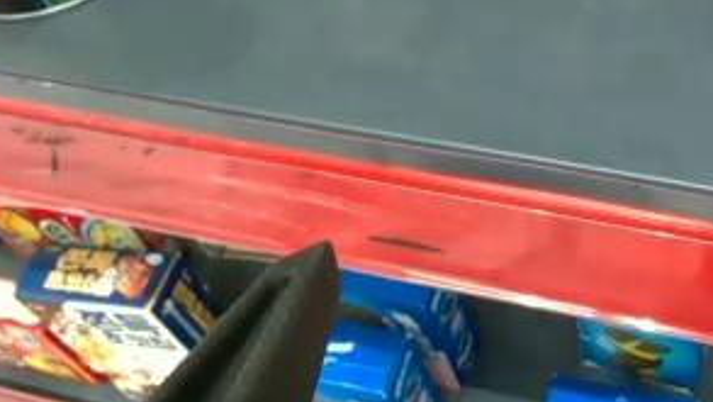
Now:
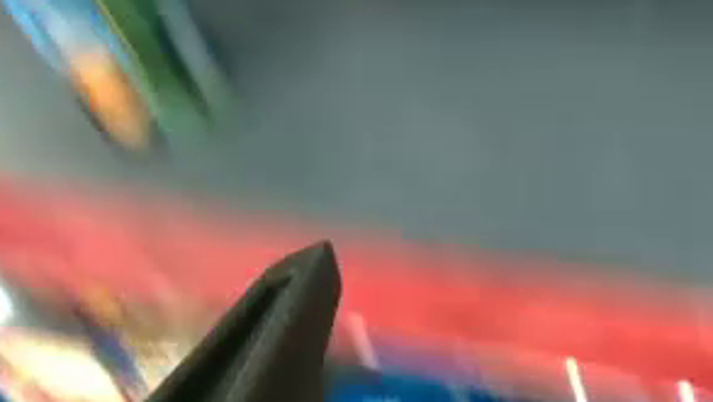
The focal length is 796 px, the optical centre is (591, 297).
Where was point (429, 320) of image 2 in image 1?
[356, 233]
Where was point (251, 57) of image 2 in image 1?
out of view
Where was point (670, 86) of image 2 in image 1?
out of view
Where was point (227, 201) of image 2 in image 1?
[118, 91]
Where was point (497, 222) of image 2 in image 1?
[434, 122]
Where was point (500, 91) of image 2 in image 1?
out of view
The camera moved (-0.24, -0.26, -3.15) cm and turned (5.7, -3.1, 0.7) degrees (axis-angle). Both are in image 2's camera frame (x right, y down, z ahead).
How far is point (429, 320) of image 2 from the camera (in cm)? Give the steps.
Match in image 1: (356, 233)
Lens distortion: small
With the camera's turn undone = (356, 233) rotated by (-5.7, 3.1, -0.7) degrees = (402, 315)
Shift in x = 402 - 429 = -27 px
Pixels from centre = 402 - 591 = -189 px
Depth = (focal length * move right - pixels from centre * move ahead) / shift = (796 * (-0.24) - (-189) * (-3.15)) / (-27) = (-191.04 - 595.35) / (-27) = -786.39 / (-27) = 29.1 cm
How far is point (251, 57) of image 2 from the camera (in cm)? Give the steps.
Match in image 1: out of view, so can't triangulate
Depth: about 37.1 cm
